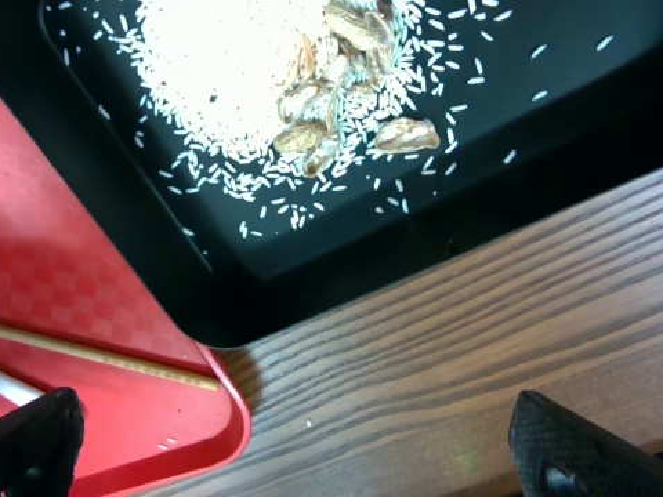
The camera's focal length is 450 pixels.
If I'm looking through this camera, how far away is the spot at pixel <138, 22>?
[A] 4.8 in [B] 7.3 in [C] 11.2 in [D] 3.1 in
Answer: B
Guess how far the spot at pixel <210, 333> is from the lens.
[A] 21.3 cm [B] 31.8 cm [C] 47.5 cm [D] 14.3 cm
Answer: A
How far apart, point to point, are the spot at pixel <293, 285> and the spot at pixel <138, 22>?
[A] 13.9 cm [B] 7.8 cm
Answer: A
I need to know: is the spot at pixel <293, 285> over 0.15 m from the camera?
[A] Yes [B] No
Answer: A
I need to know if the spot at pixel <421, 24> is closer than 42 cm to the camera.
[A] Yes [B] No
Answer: A
